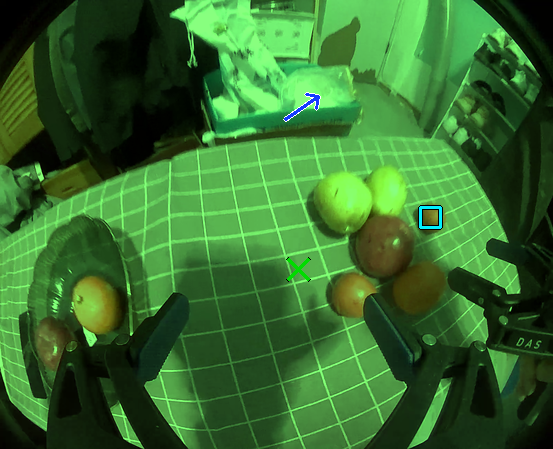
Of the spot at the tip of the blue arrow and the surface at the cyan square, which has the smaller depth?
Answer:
the surface at the cyan square
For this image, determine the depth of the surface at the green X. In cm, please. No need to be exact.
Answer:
about 23cm
